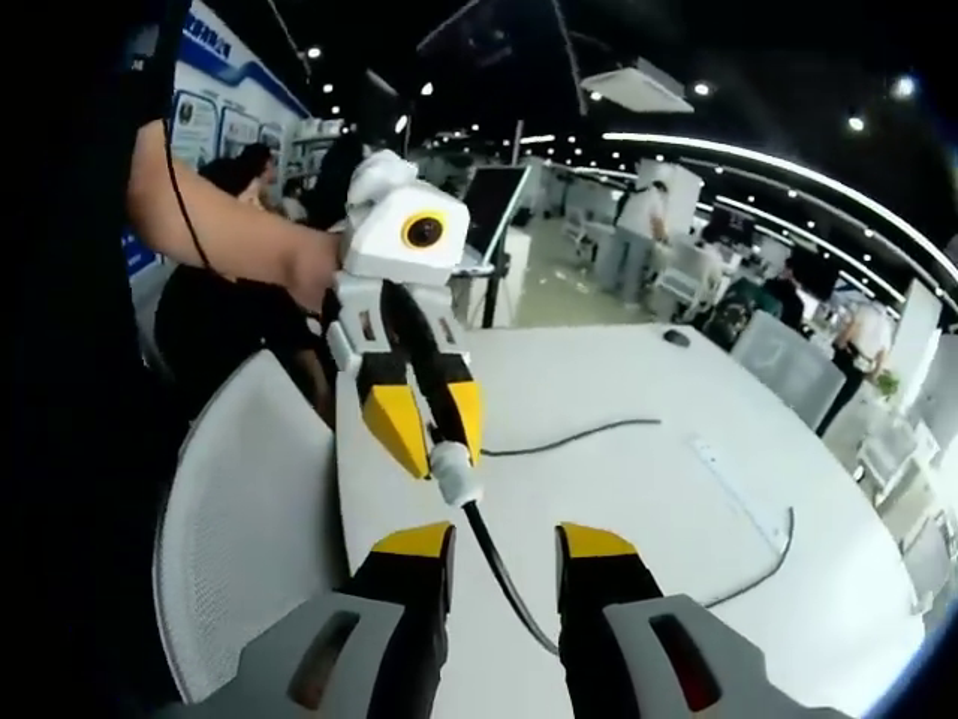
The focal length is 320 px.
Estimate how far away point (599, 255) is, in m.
3.759
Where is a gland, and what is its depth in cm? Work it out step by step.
Position in the image: (452, 484)
Edges: (434, 480), (471, 466)
Apparent size = sqrt((471 - 434)**2 + (480 - 466)**2) = 40 px
Physical size ~ 1.8 cm
Distance = focal length * physical size / apparent size = 320 * 1.8 / 40 = 14.4 cm
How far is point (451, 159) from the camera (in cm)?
421.8
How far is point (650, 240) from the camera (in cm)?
290.0
